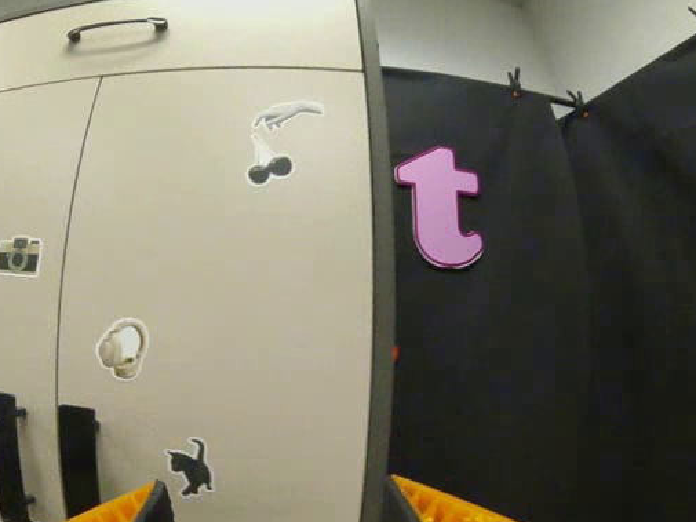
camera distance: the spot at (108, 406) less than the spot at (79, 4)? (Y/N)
Y
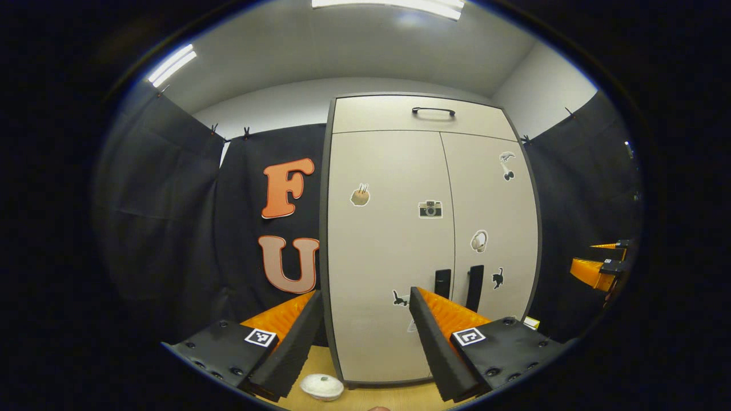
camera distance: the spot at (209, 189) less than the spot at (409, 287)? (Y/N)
N
